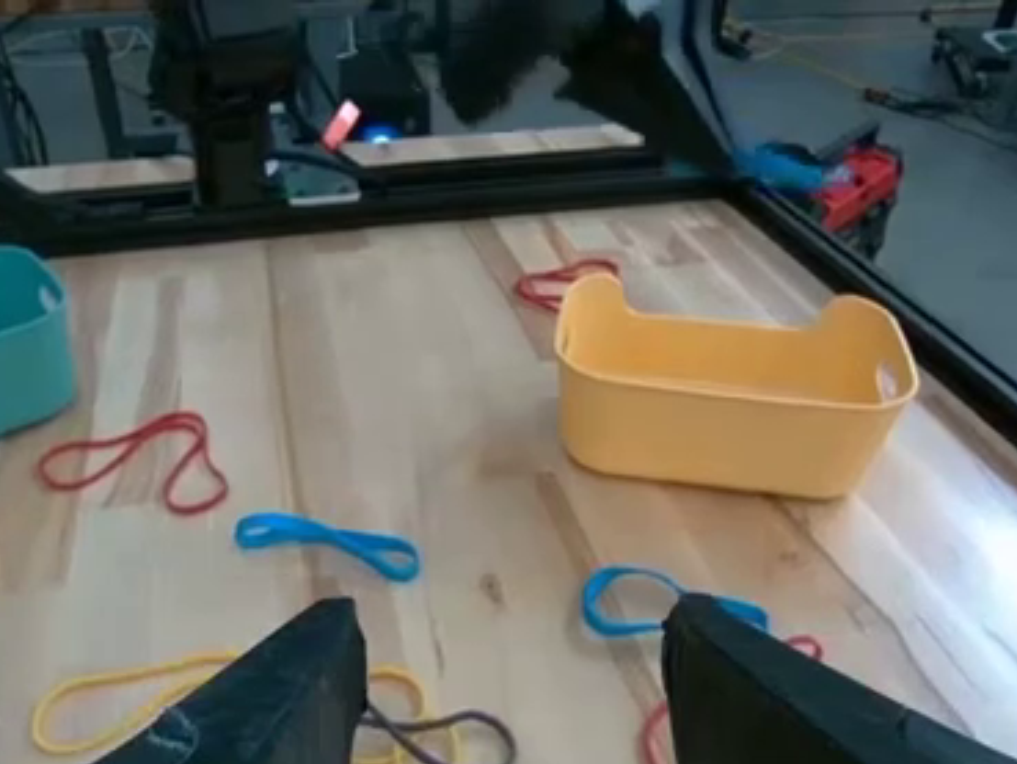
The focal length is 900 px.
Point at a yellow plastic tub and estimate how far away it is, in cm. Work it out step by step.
Pixel: (731, 404)
Edge pixels: (562, 375), (905, 403)
Apparent size = √((905 − 562)² + (403 − 375)²) = 344 px
Actual size ≈ 14.0 cm
Distance = focal length × actual size ÷ apparent size = 900 × 14.0 ÷ 344 = 36.6 cm
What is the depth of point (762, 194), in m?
0.66
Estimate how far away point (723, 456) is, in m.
0.40
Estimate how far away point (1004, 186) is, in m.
3.09
